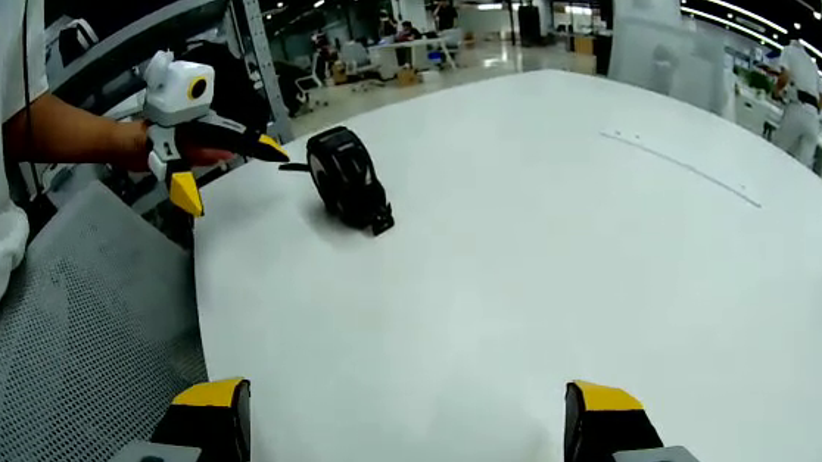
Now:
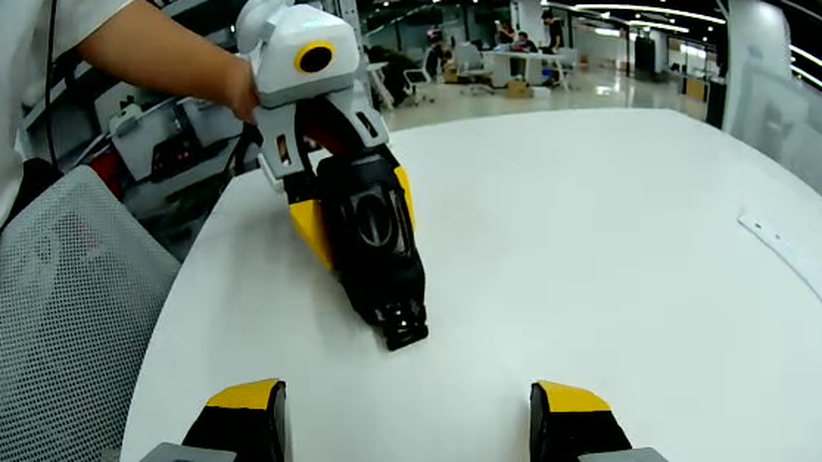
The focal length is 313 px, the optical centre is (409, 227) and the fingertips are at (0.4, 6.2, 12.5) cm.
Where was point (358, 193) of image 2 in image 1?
[337, 150]
